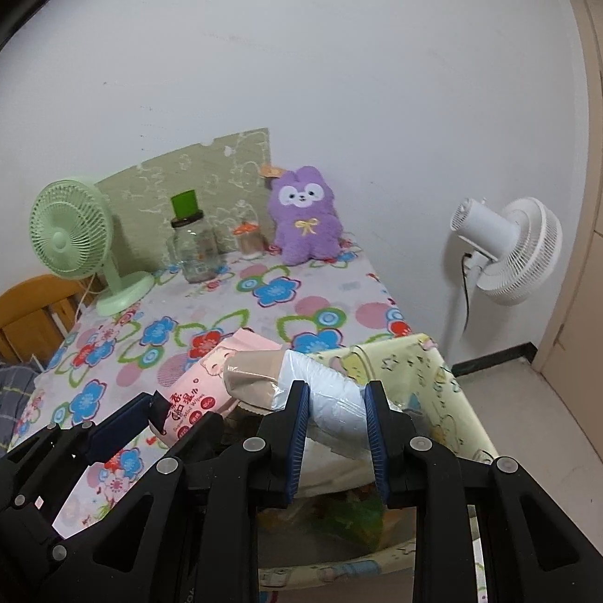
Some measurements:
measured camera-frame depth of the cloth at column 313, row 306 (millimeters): 436
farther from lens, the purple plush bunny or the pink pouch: purple plush bunny
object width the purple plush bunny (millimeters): 123
